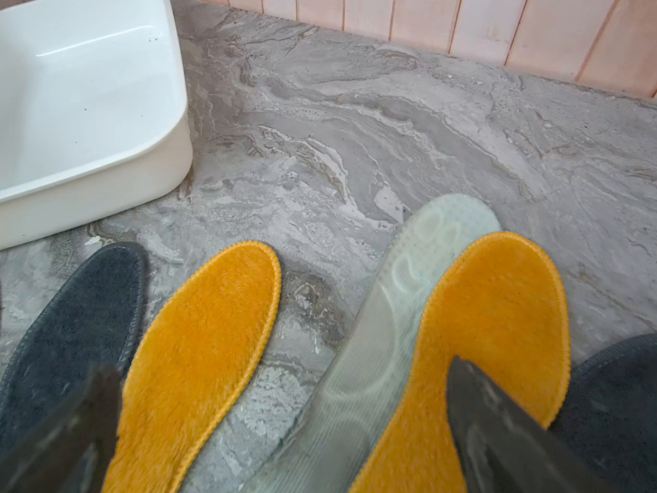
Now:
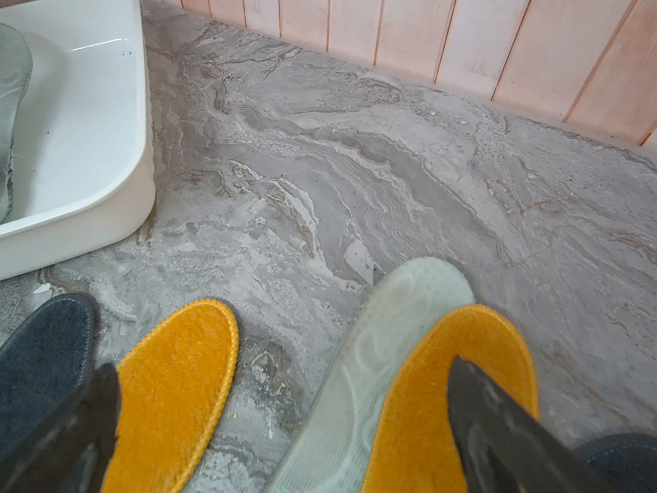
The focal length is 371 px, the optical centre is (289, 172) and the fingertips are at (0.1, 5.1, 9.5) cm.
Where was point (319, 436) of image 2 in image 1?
[363, 348]
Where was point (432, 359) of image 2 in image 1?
[465, 277]
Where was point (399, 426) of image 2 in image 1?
[438, 332]
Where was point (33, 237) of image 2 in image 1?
[84, 187]
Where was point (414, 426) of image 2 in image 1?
[452, 332]
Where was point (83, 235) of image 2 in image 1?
[128, 189]
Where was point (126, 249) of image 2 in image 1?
[168, 204]
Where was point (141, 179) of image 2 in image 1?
[181, 137]
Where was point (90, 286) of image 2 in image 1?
[137, 237]
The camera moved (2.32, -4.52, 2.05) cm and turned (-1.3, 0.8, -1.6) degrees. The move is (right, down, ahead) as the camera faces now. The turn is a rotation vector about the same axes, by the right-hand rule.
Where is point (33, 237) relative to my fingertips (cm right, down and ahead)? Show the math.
Match in image 1: (84, 187)
Lens distortion: small
Without the rotation = (84, 187) rotated by (1.3, -0.8, 1.6) degrees = (77, 173)
Shift in y = 173 − 237 = -64 px
Pixels from centre = 173 − 172 = 1 px
Depth = (focal length × move down − pixels from centre × move ahead) ÷ shift = (371 × (-4.52) − 1 × 2.05) ÷ (-64) = (-1676.92 − 2.05) ÷ (-64) = -1678.97 ÷ (-64) = 26.2 cm
Right of the camera ≈ -18.0 cm
Down from the camera ≈ 4.3 cm
Offset = (right, down, depth) − fingertips = (-18.0, 4.3, 26.2) − (0.1, 5.1, 9.5) = (-18.1, -0.8, 16.7) cm
Between the fingers? no
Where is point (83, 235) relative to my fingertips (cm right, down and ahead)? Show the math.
Match in image 1: (128, 189)
Lens distortion: small
Without the rotation = (128, 189) rotated by (1.3, -0.8, 1.6) degrees = (122, 176)
Shift in y = 176 − 235 = -59 px
Pixels from centre = 176 − 172 = 4 px
Depth = (focal length × move down − pixels from centre × move ahead) ÷ shift = (371 × (-4.52) − 4 × 2.05) ÷ (-59) = (-1676.92 − 8.2) ÷ (-59) = -1685.12 ÷ (-59) = 28.6 cm
Right of the camera ≈ -15.8 cm
Down from the camera ≈ 4.5 cm
Offset = (right, down, depth) − fingertips = (-15.8, 4.5, 28.6) − (0.1, 5.1, 9.5) = (-15.9, -0.6, 19.1) cm
Between the fingers? no
